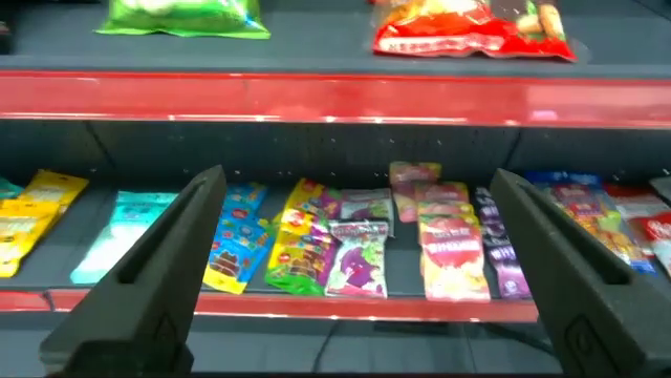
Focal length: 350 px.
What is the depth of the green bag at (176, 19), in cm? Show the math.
Physical size ≈ 14.9 cm
Edges: (105, 19), (260, 19)
Apparent size = 260 - 105 = 155 px
Depth = focal length × physical size / apparent size = 350 × 14.9 / 155 = 33.6 cm
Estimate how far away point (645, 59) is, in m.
0.31
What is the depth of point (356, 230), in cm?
64.5
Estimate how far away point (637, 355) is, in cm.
6.5
